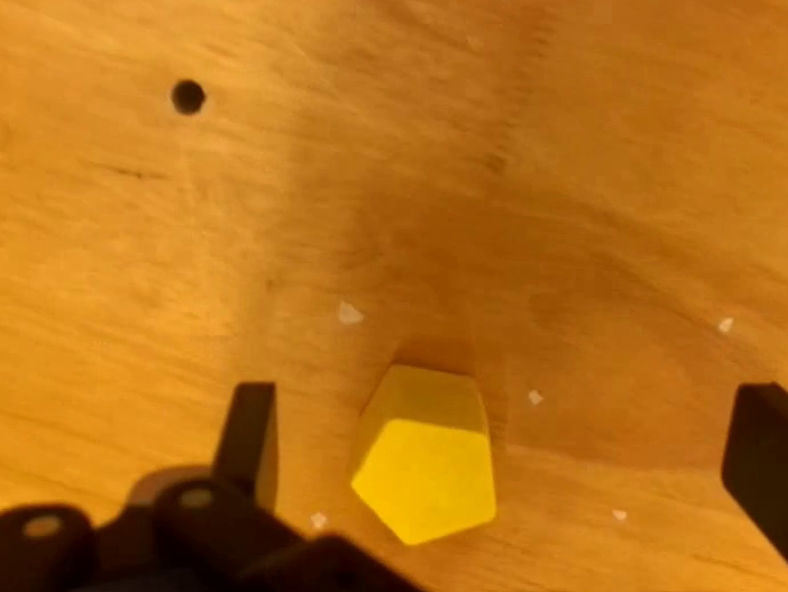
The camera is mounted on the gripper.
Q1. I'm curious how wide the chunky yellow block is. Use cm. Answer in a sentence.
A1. I'd put it at 3.3 centimeters.

